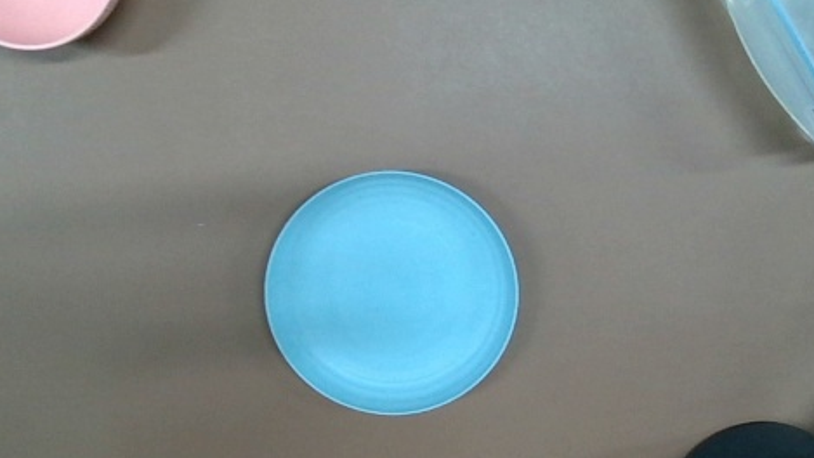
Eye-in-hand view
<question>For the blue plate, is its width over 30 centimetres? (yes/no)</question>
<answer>no</answer>
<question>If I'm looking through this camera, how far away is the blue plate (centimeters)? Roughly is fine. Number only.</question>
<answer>55</answer>
